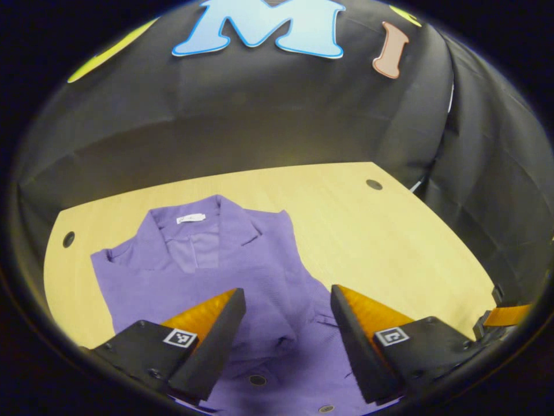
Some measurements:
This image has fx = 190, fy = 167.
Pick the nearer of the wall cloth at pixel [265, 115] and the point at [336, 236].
point at [336, 236]

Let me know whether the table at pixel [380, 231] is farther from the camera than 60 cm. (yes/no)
no

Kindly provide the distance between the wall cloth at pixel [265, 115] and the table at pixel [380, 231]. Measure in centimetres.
37.9

